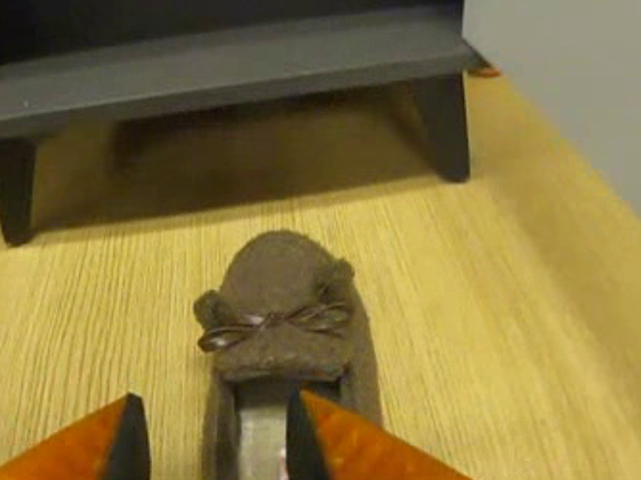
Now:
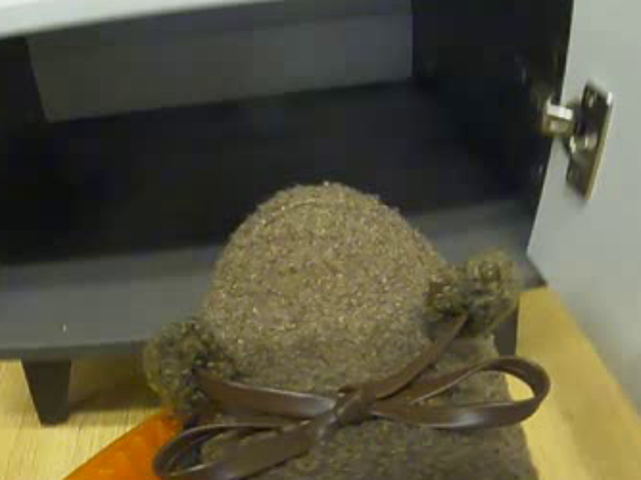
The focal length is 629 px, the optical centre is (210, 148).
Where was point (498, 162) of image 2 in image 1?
out of view
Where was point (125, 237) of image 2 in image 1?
[89, 44]
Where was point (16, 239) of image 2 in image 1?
out of view
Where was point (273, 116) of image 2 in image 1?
out of view
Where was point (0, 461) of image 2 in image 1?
out of view
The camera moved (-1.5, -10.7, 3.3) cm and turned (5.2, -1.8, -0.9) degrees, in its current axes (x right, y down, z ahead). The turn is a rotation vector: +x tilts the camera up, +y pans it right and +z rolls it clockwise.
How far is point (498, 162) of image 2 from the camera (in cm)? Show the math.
In image 1: out of view, so can't triangulate
Estimated depth ≈ 38.3 cm
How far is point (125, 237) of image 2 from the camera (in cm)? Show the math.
In image 1: (89, 44)
Lens distortion: too large to triangulate
Estimated depth ≈ 38.5 cm
